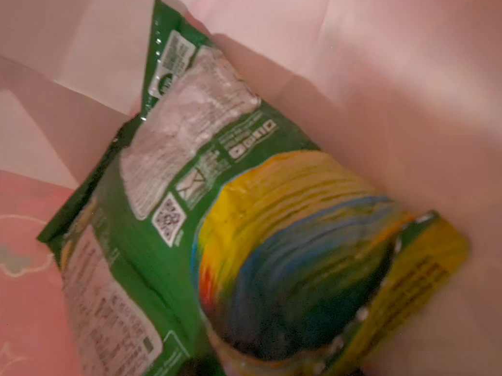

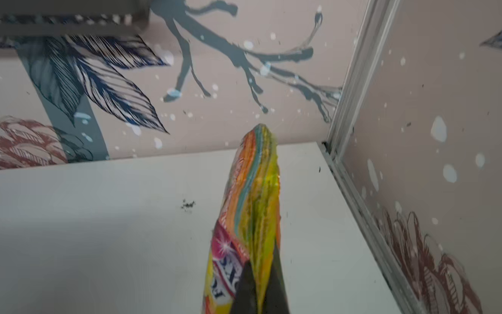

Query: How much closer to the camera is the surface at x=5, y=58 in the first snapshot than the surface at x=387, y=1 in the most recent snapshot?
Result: 0.290 m
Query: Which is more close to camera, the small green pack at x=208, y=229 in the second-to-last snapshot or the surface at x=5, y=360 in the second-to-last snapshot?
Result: The small green pack at x=208, y=229 in the second-to-last snapshot
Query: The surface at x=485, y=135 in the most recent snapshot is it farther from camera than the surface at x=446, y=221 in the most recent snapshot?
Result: No
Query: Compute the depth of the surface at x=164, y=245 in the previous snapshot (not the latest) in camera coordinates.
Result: 0.098 m
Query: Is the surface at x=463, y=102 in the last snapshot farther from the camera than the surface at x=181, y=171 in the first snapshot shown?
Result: Yes
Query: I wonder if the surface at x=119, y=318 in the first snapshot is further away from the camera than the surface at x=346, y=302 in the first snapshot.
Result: Yes
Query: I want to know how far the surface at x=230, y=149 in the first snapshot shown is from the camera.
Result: 0.096 m
